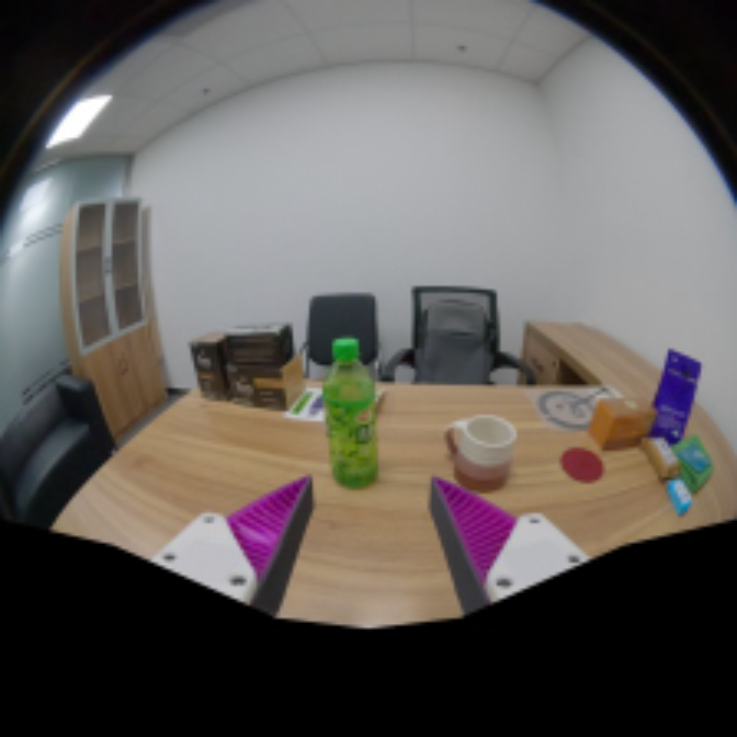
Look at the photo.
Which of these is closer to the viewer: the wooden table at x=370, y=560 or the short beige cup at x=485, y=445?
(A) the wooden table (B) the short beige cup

(A)

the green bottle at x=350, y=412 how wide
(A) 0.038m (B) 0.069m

(B)

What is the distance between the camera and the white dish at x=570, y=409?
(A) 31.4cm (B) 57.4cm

(B)

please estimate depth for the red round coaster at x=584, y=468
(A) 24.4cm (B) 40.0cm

(B)

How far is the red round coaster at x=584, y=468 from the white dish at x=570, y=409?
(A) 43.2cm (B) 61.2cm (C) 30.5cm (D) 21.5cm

(D)

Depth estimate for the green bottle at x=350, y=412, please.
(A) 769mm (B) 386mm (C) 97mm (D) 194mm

(B)

